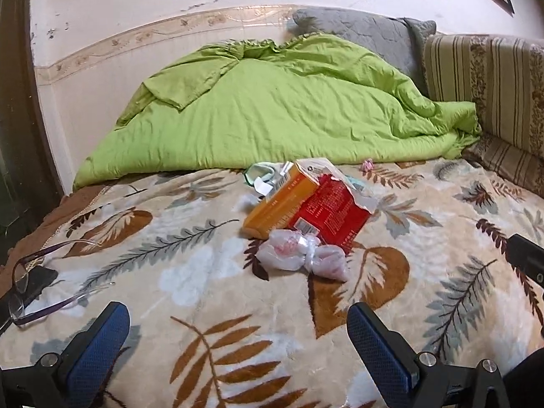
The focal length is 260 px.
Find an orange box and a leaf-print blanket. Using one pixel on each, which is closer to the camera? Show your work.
Orange box: pixel (299, 182), depth ≈ 28.2 cm
Leaf-print blanket: pixel (239, 383), depth ≈ 16.7 cm
Comparison: 16.7 < 28.2
Closer: leaf-print blanket
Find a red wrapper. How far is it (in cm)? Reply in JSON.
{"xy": [331, 214], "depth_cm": 28.3}
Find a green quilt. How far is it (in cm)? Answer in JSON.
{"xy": [234, 104], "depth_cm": 62.4}
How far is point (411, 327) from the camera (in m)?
0.18
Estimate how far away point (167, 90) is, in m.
0.65
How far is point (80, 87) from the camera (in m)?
0.83
